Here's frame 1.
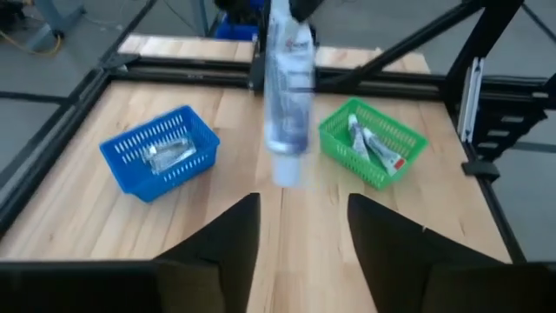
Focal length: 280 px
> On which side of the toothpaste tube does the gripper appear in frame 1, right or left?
Left.
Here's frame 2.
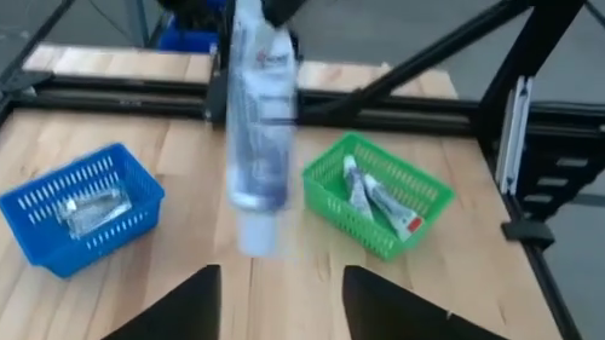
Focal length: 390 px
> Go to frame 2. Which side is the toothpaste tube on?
Right.
